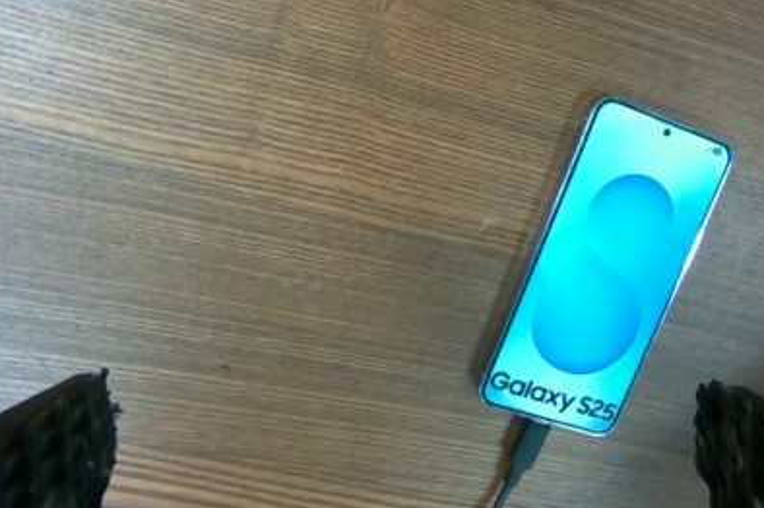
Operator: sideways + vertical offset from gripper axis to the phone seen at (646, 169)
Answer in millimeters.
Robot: 100 millimeters right, 39 millimeters down
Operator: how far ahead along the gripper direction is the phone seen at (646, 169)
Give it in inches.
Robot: 7.0 inches
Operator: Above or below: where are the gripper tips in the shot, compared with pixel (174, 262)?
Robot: below
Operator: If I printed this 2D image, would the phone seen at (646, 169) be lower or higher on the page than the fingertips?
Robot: higher
